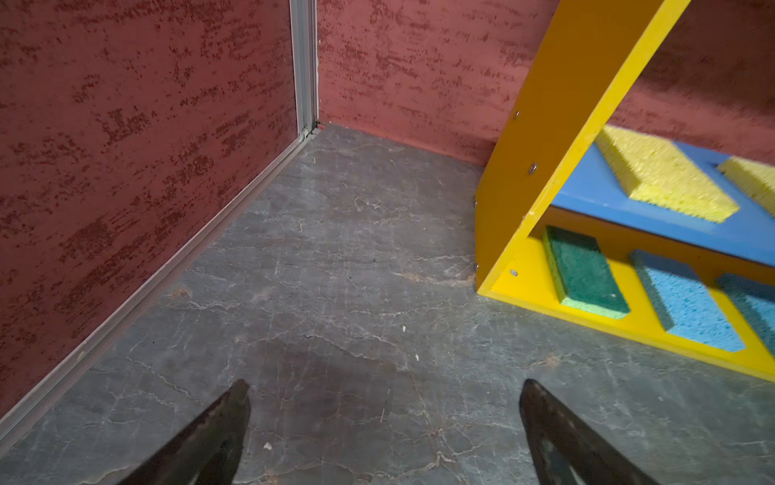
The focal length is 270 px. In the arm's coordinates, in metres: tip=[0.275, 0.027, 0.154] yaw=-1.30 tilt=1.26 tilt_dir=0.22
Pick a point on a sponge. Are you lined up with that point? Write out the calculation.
Sponge: pixel (660, 179)
Where the gripper would land, going straight down: (350, 471)
Error right in the picture ≈ 0.236 m
Error up in the picture ≈ 0.163 m
Picture right, in the arm's axes = (cos(yaw), sin(yaw)) = (cos(-1.30), sin(-1.30)) = (0.267, -0.964)
Picture up, in the arm's axes = (-sin(yaw), cos(yaw)) = (0.964, 0.267)
Move = error right * picture right + error up * picture up = 0.236 * (0.267, -0.964) + 0.163 * (0.964, 0.267) = (0.220, -0.184) m
Goal = tip + move = (0.275, 0.027) + (0.220, -0.184) = (0.495, -0.157) m
Distance to move = sqrt(0.220^2 + (-0.184)^2) = 0.287 m
Lined up (within 0.02 m)? 0.287 >= 0.02, so no
